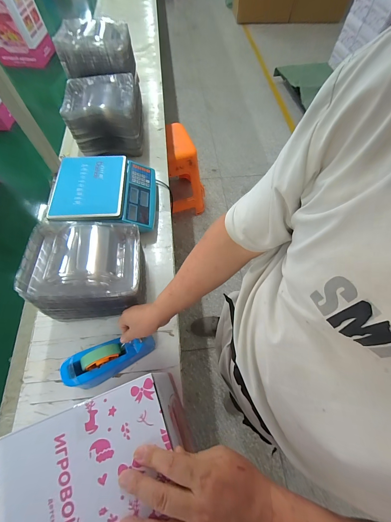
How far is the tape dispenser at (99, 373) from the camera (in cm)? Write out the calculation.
Opposite edges: (60, 379), (155, 341)
Real span ≈ 24.9 cm
Span in the image = √((155 - 60)² + (379 - 341)²) = 102 px
Focal length ≈ 220 px
Distance = focal length · real span / span in the image = 220 · 24.9 / 102 = 53.7 cm
